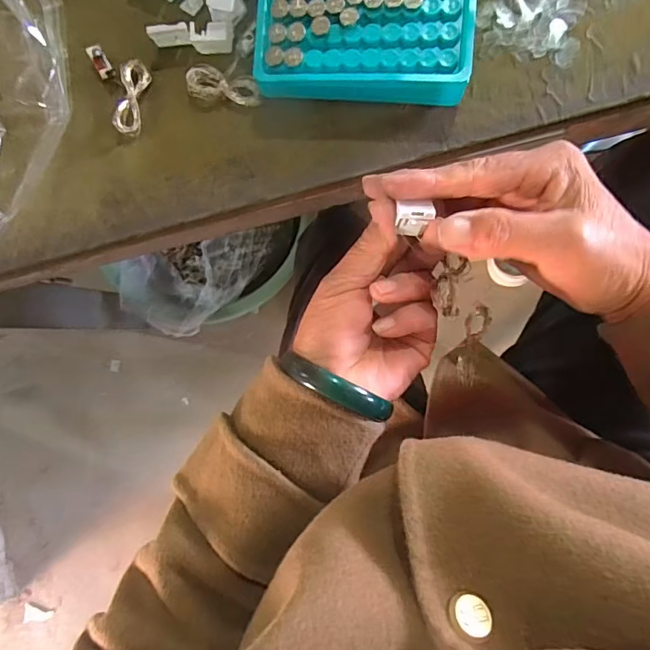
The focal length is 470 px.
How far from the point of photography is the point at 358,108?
0.992ft

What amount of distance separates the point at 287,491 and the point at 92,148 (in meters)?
0.27

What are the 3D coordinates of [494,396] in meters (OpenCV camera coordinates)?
(0.125, 0.053, 0.346)

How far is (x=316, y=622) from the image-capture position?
0.16m

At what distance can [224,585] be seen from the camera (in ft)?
0.79

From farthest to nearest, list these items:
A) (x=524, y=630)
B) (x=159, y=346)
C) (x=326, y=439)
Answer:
(x=159, y=346) → (x=326, y=439) → (x=524, y=630)

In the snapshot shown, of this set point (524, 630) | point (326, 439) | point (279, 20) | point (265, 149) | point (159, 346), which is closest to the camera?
point (524, 630)

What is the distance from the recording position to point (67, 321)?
2.577 ft

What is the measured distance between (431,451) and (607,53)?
0.27 m

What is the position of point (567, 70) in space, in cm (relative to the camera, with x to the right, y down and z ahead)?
(15.0, -15.7, 28.9)

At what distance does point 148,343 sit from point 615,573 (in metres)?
1.02

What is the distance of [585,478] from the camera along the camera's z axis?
0.21 m

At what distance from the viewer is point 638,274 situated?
222mm

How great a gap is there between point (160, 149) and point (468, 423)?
28.9cm

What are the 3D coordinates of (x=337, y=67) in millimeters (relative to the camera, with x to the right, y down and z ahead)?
(7, -156, 284)

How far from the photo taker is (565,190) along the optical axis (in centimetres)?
22.3

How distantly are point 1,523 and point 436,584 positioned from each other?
4.092 ft

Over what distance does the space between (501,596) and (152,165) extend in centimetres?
31.9

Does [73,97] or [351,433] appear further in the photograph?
[73,97]

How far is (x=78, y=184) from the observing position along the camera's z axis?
1.085ft

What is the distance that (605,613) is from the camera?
0.493ft

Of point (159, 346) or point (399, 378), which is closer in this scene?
point (399, 378)

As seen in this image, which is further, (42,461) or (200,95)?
(42,461)
